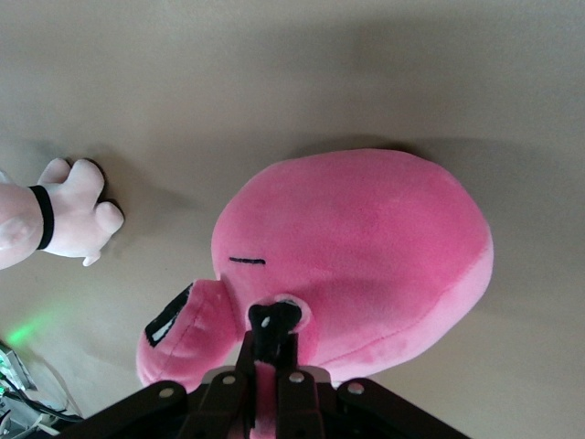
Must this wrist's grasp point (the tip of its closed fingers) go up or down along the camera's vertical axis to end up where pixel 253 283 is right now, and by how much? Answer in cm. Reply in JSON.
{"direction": "up", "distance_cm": 2.7}

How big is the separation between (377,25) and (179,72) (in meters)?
0.181

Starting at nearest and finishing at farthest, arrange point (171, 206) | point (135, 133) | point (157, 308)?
point (135, 133)
point (171, 206)
point (157, 308)

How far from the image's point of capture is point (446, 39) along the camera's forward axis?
22.9 cm

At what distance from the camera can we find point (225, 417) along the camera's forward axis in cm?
9.2

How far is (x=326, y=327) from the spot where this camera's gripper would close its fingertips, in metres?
0.029

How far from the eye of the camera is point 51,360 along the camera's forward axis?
2.744ft

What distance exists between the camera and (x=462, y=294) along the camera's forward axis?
193mm

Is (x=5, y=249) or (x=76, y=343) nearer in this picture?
(x=5, y=249)

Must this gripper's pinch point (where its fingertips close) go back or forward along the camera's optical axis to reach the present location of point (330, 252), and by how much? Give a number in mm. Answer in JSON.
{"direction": "forward", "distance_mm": 23}

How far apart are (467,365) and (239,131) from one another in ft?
1.040

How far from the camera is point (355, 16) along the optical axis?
0.243 metres

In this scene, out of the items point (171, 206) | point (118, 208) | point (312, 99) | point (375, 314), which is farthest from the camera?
point (118, 208)

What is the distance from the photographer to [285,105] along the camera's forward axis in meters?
0.295

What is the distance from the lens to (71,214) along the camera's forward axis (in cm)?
40.0

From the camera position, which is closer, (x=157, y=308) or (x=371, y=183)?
(x=371, y=183)

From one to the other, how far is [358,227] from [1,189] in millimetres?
358

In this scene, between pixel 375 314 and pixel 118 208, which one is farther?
pixel 118 208

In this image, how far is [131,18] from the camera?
31.5 centimetres

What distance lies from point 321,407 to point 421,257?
0.349 ft

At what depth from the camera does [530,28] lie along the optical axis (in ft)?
0.688

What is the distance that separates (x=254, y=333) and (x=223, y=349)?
0.044 m

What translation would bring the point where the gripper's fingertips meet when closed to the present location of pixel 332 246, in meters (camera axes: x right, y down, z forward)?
(0.031, -0.046, 0.024)

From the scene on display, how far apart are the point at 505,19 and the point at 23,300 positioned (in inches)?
35.79

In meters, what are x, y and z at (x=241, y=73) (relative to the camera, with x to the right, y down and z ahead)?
(-0.045, -0.124, 0.297)

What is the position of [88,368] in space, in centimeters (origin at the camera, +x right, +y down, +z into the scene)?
(-44.8, 31.9, 75.9)

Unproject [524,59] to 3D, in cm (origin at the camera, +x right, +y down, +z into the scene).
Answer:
(14.2, -10.0, 21.8)
